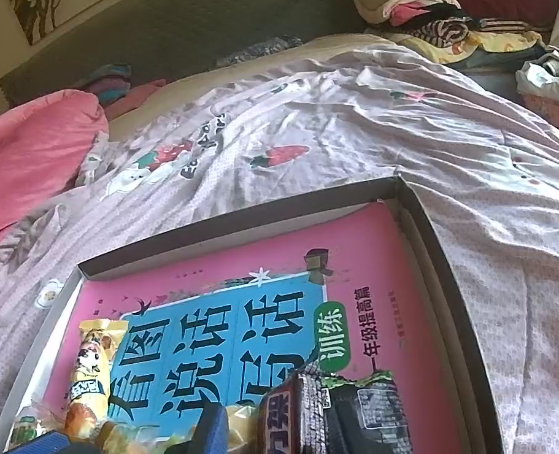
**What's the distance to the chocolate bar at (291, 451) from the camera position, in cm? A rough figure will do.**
Looks like 11 cm.

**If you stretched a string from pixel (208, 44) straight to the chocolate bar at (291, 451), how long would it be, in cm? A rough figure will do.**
It comes to 205 cm.

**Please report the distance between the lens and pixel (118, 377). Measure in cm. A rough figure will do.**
The depth is 23 cm.

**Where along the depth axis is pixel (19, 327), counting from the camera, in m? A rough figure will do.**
The camera is 0.30 m from pixel (19, 327).

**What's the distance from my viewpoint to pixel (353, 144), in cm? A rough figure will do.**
44 cm, roughly.

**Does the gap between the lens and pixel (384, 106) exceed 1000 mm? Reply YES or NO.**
NO

